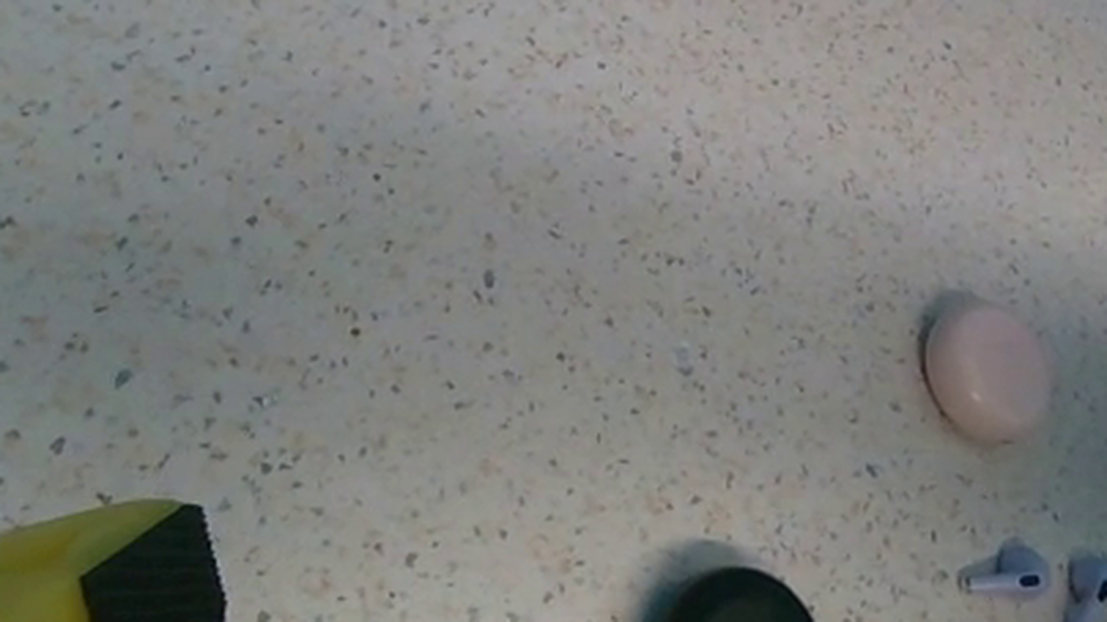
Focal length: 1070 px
1. Is the pink case located at (987, 368) narrow enough to fit between the fingers when they open to 10 cm?
1: Yes
2: No
1
2. Which way, right or left, should the pink case located at (987, 368) be shifted to be centred horizontally in the image?
1: left
2: right
1
